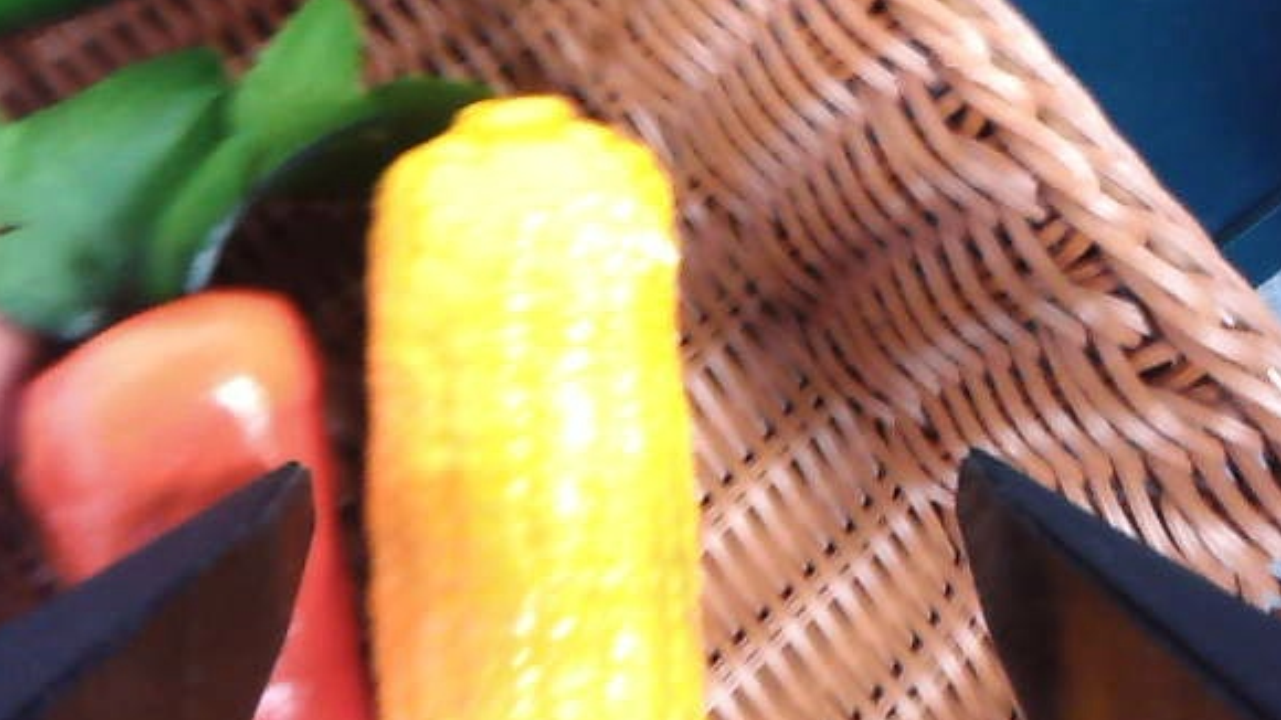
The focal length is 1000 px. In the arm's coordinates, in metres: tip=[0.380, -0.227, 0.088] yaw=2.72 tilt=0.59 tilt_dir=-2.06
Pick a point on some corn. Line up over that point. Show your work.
Corn: pixel (533, 462)
Going straight down, the gripper lands at: (644, 482)
Error right in the picture ≈ -0.014 m
Error up in the picture ≈ 0.002 m
Picture right, in the arm's axes = (cos(yaw), sin(yaw)) = (cos(2.72), sin(2.72)) = (-0.912, 0.409)
Picture up, in the arm's axes = (-sin(yaw), cos(yaw)) = (-0.409, -0.912)
Move = error right · picture right + error up · picture up = -0.014 · (-0.912, 0.409) + 0.002 · (-0.409, -0.912) = (0.012, -0.008) m
Target = tip + move = (0.380, -0.227) + (0.012, -0.008) = (0.392, -0.235) m
Distance to move = √(0.012² + (-0.008)²) = 0.014 m
Lined up before moving (within 0.02 m)? 0.014 < 0.02, so yes
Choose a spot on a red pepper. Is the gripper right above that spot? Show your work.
Red pepper: pixel (204, 462)
Going straight down, the gripper lands at: (644, 482)
Error right in the picture ≈ -0.057 m
Error up in the picture ≈ 0.003 m
Picture right, in the arm's axes = (cos(yaw), sin(yaw)) = (cos(2.72), sin(2.72)) = (-0.912, 0.409)
Picture up, in the arm's axes = (-sin(yaw), cos(yaw)) = (-0.409, -0.912)
Move = error right · picture right + error up · picture up = -0.057 · (-0.912, 0.409) + 0.003 · (-0.409, -0.912) = (0.051, -0.026) m
Target = tip + move = (0.380, -0.227) + (0.051, -0.026) = (0.431, -0.253) m
Distance to move = √(0.051² + (-0.026)²) = 0.057 m
Lined up (within 0.02 m)? 0.057 ≥ 0.02, so no
